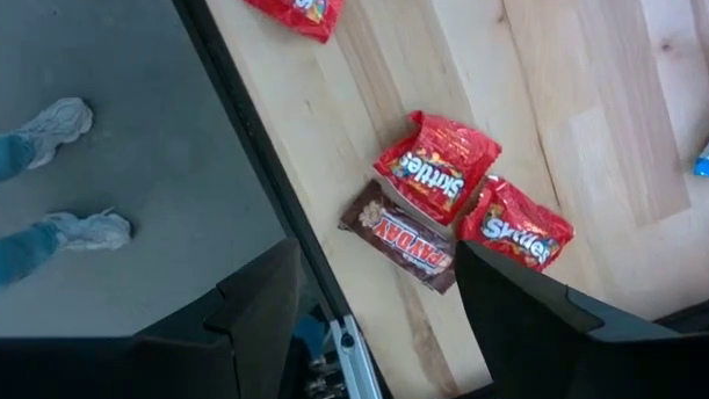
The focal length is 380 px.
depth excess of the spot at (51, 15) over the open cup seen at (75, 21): no open cup in view
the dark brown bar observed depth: 26.3 centimetres
